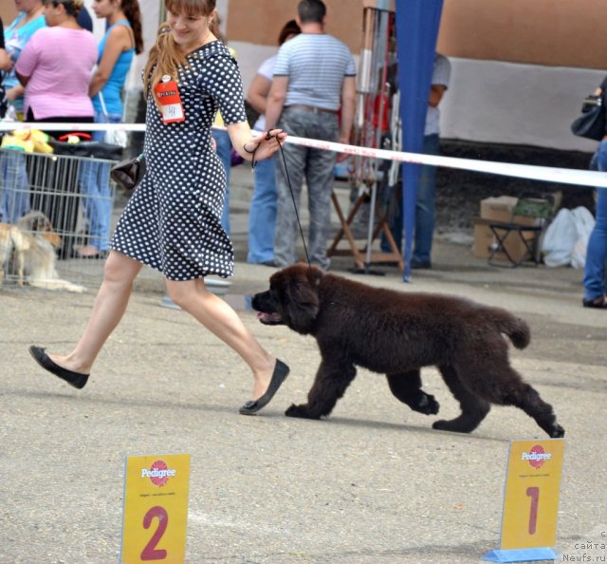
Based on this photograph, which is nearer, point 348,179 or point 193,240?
point 193,240

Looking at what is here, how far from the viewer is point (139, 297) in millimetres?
16984

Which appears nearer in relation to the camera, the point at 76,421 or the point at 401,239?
the point at 76,421

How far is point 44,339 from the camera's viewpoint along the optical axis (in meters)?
14.0

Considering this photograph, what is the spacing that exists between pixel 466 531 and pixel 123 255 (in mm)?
2783

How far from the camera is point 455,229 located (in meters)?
26.7

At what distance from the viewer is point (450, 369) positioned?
11250 millimetres

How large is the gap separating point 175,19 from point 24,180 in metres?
6.71

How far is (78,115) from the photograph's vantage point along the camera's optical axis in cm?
1864

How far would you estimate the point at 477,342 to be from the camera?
34.9 feet

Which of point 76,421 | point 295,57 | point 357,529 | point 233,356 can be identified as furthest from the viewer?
point 295,57

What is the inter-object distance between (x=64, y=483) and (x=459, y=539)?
4.75 feet

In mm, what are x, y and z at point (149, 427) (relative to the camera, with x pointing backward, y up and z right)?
(-10719, -622, -659)

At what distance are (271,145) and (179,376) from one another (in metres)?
2.93

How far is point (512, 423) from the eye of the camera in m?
12.2

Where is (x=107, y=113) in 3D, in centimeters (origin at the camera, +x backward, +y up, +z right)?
(-1958, 131, -153)

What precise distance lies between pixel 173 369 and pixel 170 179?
2514 millimetres

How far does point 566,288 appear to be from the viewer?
854 inches

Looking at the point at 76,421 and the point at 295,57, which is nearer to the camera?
the point at 76,421

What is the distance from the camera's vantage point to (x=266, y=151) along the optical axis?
33.6 feet

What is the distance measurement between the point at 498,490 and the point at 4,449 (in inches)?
76.9

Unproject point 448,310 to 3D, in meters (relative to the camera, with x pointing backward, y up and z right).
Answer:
(-10.89, -0.13, 0.63)

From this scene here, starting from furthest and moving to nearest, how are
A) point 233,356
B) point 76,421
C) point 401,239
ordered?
point 401,239 > point 233,356 > point 76,421
